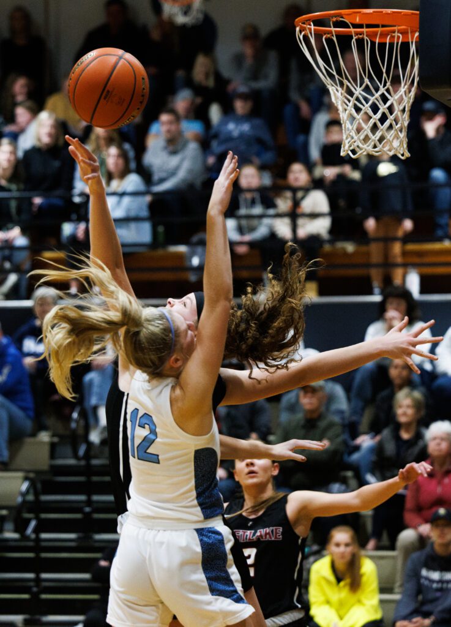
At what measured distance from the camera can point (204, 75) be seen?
63.9ft

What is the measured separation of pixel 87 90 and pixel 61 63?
15.2 meters

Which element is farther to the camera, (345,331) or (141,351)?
(345,331)

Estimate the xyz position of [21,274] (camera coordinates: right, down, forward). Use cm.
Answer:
(-187, -36, 1626)

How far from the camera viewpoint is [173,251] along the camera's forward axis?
1705cm

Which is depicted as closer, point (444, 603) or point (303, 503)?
point (303, 503)

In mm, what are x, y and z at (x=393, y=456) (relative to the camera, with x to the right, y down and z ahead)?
(1144, 975, 12101)

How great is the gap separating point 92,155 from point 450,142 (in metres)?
10.6

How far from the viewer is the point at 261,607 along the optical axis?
22.8ft

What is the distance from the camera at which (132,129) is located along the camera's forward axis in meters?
18.3

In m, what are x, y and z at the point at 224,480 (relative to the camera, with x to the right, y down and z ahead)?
(0.00, 1.10, 11.71)

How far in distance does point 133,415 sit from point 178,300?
1.57 ft

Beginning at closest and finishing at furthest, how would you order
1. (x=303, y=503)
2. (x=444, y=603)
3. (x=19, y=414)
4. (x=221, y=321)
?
(x=221, y=321) → (x=303, y=503) → (x=444, y=603) → (x=19, y=414)

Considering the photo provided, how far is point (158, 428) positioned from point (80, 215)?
10.9m

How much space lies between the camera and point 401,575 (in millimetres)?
11509

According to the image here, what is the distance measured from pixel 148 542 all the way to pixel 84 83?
2.54 metres

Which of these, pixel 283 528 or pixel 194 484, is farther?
pixel 283 528

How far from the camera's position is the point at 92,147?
16.1 meters

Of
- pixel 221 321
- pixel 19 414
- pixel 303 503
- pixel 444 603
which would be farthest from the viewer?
pixel 19 414

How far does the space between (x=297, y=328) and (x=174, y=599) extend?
4.09 feet

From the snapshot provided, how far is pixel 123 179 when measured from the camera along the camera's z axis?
15754 millimetres

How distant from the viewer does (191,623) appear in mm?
5380

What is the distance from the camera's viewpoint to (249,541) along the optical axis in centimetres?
715
